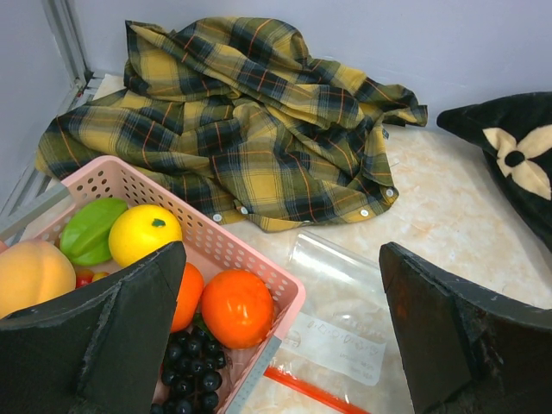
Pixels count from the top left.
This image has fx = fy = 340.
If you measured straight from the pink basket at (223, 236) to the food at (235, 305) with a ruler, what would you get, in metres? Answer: Roughly 0.077 m.
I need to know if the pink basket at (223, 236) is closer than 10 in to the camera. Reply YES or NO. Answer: NO.
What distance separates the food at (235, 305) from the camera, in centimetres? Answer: Roughly 34.5 cm.
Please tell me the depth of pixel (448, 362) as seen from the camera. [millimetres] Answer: Roughly 88 mm.
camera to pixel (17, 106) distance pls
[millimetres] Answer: Roughly 475 mm.
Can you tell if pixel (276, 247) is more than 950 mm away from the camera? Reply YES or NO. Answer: NO.
